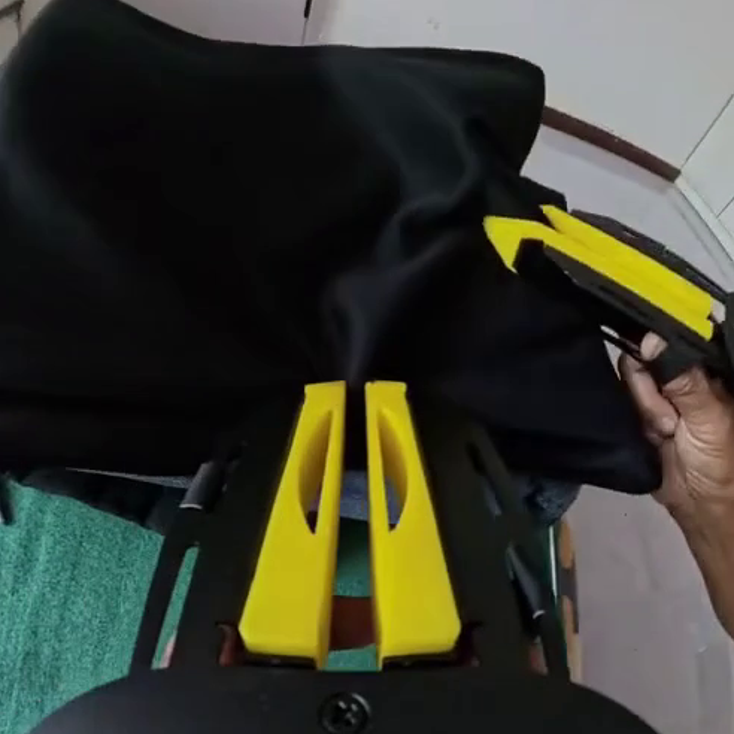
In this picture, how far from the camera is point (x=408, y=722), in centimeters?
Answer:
4.3
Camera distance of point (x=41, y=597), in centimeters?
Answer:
20.7
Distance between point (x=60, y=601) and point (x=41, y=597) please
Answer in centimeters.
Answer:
1.6
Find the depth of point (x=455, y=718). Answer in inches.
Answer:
1.7
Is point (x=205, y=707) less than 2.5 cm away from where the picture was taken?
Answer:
No
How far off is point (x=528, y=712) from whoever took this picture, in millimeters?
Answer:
43
